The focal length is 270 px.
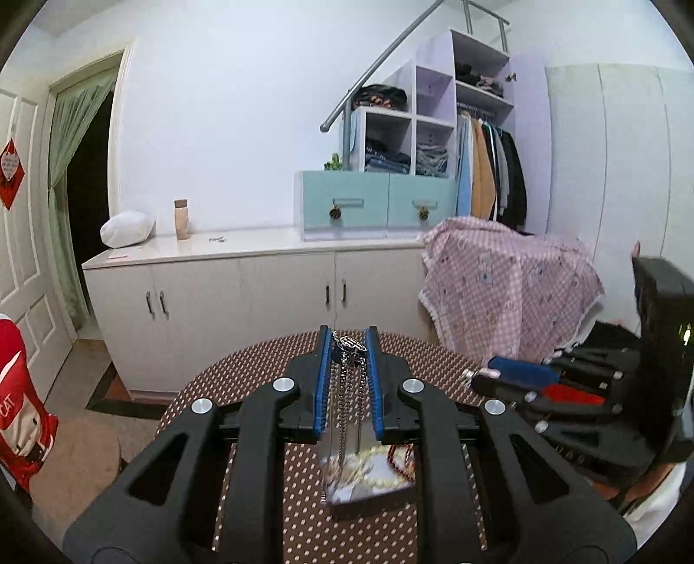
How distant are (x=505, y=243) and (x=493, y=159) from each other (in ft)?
1.72

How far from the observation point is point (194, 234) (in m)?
1.23

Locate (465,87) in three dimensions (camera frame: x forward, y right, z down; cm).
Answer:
(107.5, 61.7, -95.4)

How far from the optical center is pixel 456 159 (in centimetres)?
114.3

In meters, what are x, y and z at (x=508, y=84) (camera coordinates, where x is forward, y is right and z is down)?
(1.127, 0.979, -1.131)

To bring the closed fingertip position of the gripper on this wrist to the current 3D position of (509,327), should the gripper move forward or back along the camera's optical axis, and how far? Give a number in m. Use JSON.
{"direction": "forward", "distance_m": 0.609}

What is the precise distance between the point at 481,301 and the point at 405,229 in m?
0.47

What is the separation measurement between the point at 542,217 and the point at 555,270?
552 mm

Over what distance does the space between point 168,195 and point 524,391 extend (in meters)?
1.54

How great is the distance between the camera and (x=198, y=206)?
3.979ft

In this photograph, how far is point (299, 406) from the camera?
0.07m

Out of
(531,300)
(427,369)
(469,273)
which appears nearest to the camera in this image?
(427,369)

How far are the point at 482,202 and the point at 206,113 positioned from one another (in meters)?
1.46

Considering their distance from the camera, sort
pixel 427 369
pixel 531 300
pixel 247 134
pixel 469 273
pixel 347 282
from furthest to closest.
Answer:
1. pixel 247 134
2. pixel 347 282
3. pixel 469 273
4. pixel 531 300
5. pixel 427 369

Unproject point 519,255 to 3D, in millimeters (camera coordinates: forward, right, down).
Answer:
(742, 555, -44)

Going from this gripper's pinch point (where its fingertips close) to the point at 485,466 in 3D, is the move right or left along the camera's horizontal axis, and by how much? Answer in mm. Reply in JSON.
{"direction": "right", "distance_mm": 36}

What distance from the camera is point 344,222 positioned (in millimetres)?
1097

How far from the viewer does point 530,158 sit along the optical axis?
44.98 inches

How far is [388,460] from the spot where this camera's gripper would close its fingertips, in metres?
0.23

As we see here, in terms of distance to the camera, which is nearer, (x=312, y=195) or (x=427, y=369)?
(x=427, y=369)

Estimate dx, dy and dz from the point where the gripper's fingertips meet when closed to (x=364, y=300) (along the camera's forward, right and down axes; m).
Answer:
(0.986, 0.066, 0.099)

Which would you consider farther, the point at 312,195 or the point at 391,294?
the point at 391,294

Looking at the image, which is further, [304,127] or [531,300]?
[304,127]

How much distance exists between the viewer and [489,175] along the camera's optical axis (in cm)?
112.2

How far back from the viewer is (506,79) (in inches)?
44.39

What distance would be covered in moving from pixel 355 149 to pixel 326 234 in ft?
1.27

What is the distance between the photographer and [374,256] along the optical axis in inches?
42.14
